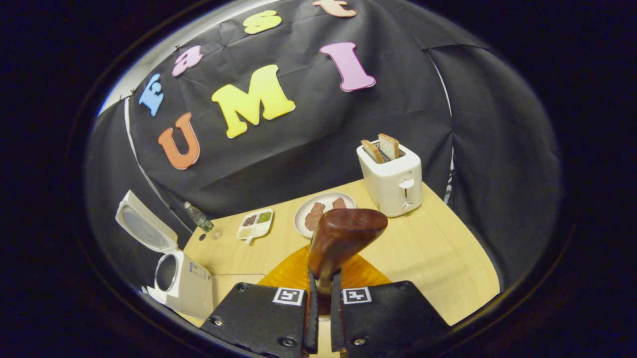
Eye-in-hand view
The range from the camera to the white toaster at (393, 174) is 0.316 metres.
From the white toaster at (393, 174) to the bottle at (199, 216) it is 0.700 metres.
The real-world distance between pixel (228, 168) and pixel (314, 180) is approximately 0.440 metres.
Seen from the camera, of the bottle at (199, 216) and pixel (295, 179) the further one is pixel (295, 179).
